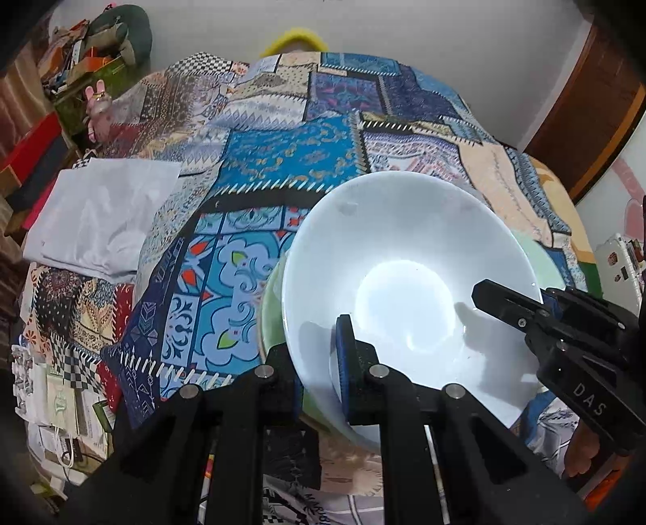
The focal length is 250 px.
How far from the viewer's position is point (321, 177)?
268mm

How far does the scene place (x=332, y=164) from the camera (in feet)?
0.93

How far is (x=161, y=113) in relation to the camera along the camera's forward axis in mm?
550

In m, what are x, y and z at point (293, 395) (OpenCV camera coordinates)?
(-0.009, 0.041, 0.068)

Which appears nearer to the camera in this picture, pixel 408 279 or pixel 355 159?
pixel 408 279

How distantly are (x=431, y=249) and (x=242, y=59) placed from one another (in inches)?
59.94

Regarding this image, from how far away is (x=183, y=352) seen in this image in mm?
162

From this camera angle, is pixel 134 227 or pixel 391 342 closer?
pixel 391 342

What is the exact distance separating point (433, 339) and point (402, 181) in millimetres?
90

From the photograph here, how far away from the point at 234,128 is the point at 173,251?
0.33 m

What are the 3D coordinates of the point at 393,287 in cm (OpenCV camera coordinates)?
(3.9, 1.5, 13.7)

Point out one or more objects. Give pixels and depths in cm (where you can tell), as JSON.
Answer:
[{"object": "white bowl", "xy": [404, 291], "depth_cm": 13.7}, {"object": "folded white cloth", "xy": [101, 214]}, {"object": "patchwork quilt", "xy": [283, 162], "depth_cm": 27.3}]

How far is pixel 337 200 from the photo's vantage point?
0.371ft

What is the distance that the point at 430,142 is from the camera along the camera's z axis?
0.32 m

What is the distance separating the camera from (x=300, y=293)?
9.8 cm

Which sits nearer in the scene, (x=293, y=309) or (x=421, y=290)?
(x=293, y=309)

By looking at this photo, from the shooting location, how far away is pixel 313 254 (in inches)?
4.24
